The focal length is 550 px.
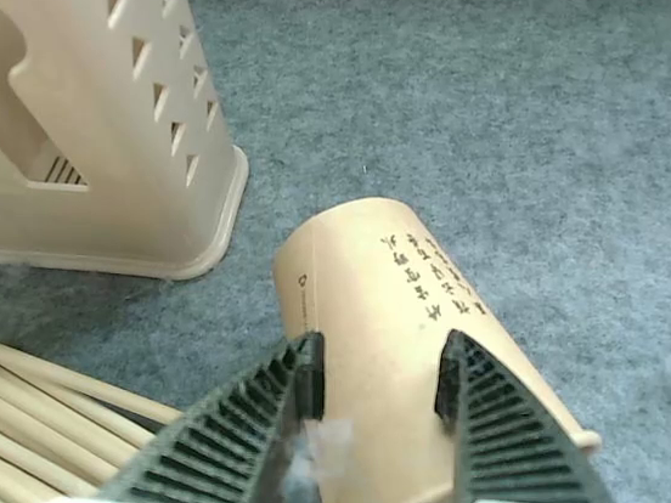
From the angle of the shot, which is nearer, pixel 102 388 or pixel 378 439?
pixel 378 439

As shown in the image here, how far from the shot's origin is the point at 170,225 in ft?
0.660

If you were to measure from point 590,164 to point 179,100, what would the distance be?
174 mm

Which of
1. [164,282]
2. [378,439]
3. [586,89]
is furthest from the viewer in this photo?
[586,89]

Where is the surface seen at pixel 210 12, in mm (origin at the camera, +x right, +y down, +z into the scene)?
(-71, -137, 317)

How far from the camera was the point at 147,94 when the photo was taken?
16.2 centimetres

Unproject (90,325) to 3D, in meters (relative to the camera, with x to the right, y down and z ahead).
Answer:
(-0.095, 0.028, 0.218)

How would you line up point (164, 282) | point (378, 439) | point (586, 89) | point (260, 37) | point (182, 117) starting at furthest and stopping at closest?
point (260, 37), point (586, 89), point (164, 282), point (182, 117), point (378, 439)

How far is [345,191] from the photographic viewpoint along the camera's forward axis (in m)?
0.242

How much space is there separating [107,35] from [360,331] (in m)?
0.098

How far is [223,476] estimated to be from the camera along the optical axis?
8.4 cm

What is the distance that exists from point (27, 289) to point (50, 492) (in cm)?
8.6

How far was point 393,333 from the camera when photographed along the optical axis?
135 mm

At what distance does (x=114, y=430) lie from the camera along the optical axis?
0.190 m

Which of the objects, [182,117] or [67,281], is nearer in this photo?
[182,117]

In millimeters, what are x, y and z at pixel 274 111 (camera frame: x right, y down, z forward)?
(-30, -70, 272)

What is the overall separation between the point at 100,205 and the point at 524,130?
18.4 centimetres

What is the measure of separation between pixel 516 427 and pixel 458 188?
0.158 meters

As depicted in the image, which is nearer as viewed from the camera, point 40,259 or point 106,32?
point 106,32

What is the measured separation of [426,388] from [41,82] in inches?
4.70

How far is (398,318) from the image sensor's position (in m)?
0.139

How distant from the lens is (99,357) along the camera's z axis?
0.689 feet

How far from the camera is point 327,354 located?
0.141 meters
